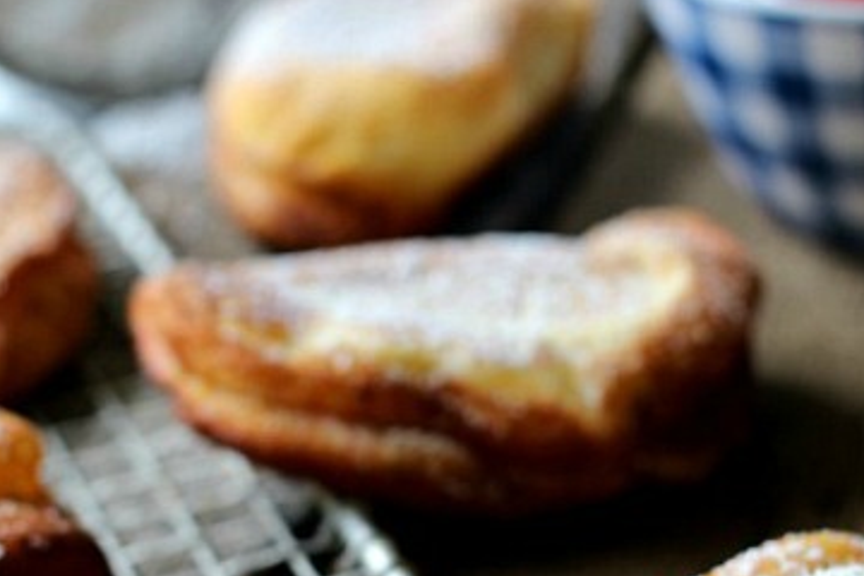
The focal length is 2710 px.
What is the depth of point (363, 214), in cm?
55.3
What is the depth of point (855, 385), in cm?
50.5
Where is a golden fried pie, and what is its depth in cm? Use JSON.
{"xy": [466, 358], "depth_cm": 45.8}
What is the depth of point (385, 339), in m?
0.462
